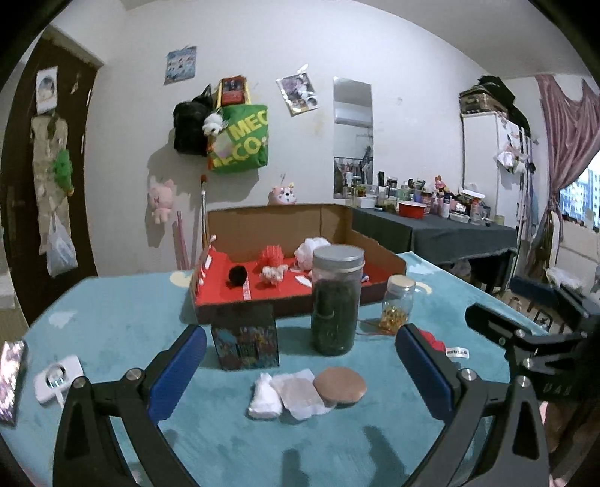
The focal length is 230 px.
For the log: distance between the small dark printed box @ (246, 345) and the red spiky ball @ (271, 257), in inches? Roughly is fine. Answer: 10
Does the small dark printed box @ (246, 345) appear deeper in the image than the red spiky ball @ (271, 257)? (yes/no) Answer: no
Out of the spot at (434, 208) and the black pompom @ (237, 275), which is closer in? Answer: black pompom @ (237, 275)
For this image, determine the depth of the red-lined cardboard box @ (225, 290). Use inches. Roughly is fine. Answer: 16
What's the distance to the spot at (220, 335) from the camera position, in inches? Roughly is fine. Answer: 8
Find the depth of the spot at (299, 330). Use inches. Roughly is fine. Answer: 12
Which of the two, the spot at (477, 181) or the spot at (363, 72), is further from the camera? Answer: spot at (477, 181)
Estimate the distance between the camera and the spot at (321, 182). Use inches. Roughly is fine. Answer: 55
